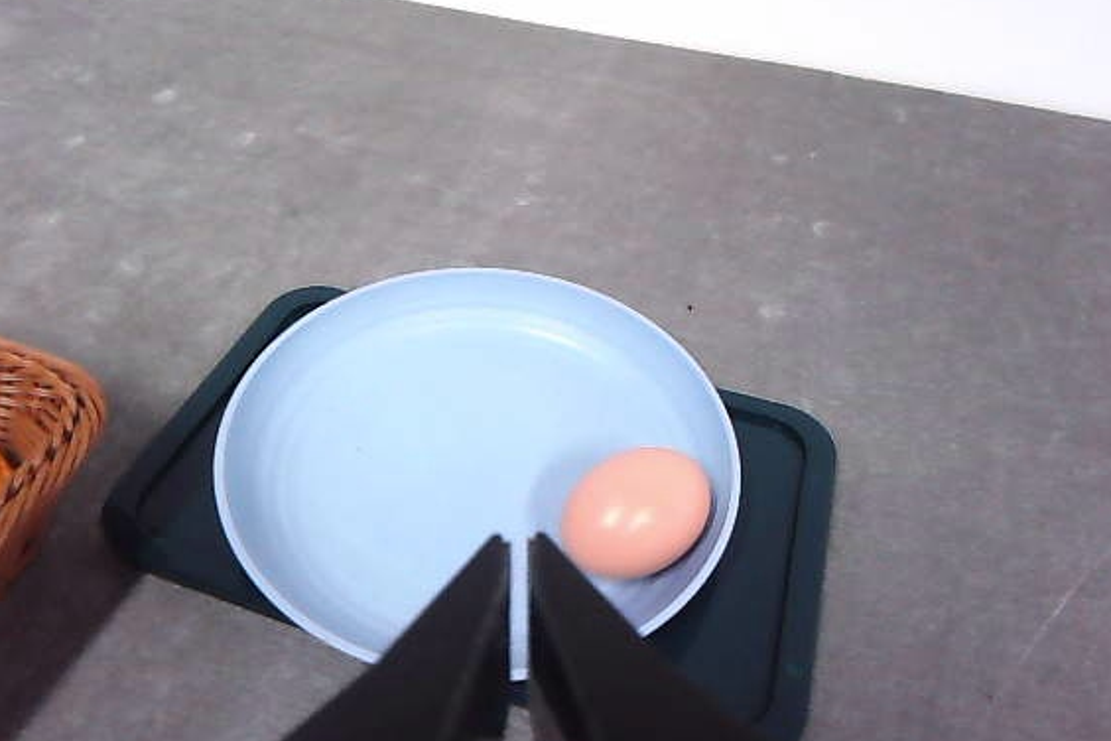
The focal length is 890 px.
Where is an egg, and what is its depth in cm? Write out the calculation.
Pixel: (637, 509)
Edge pixels: (601, 461), (671, 566)
Size in pixels = sqrt((671 - 601)**2 + (566 - 461)**2) = 126 px
Actual size ~ 4.4 cm
Depth = focal length * actual size / size in pixels = 890 * 4.4 / 126 = 31.1 cm
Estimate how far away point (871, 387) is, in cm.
41.6
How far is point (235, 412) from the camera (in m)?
0.34
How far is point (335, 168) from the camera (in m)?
0.53
